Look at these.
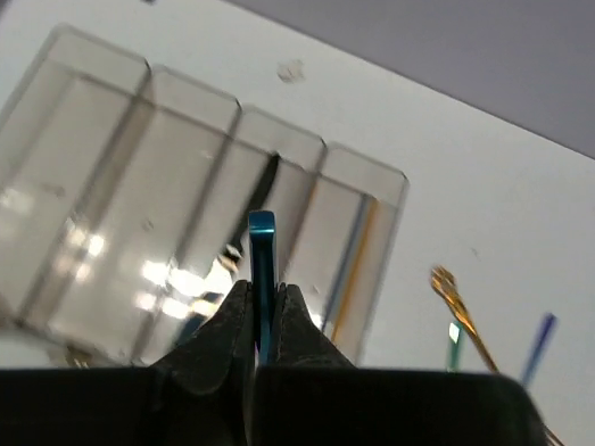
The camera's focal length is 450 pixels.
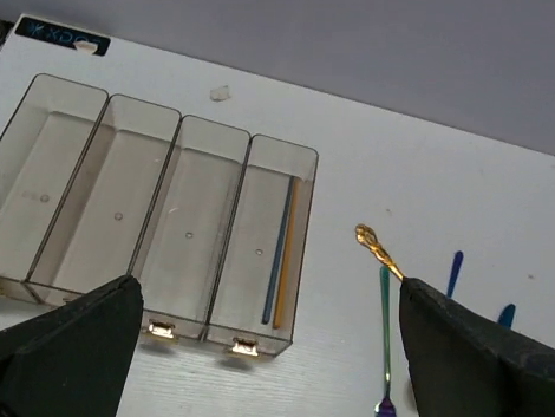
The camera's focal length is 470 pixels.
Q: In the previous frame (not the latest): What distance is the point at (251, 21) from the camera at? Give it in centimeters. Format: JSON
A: {"value_cm": 47.4}
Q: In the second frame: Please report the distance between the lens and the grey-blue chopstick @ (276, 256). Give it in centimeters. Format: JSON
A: {"value_cm": 52.2}
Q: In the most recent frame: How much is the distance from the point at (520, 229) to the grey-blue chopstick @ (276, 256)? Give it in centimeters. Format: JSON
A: {"value_cm": 34.6}
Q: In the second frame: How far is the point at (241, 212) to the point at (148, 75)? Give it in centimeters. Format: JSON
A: {"value_cm": 22.4}
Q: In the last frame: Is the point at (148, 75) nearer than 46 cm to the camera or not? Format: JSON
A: {"value": false}
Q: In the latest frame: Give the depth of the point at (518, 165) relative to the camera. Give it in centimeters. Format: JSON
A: {"value_cm": 67.7}
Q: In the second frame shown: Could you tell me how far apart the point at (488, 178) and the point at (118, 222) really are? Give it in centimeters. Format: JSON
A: {"value_cm": 49.6}
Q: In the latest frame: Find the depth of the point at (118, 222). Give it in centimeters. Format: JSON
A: {"value_cm": 50.1}
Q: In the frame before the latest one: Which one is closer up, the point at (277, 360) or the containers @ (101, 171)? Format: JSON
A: {"value": "point at (277, 360)"}
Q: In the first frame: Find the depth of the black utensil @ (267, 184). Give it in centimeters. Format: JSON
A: {"value_cm": 42.5}
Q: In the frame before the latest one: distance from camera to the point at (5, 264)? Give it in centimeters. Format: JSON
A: {"value_cm": 35.0}
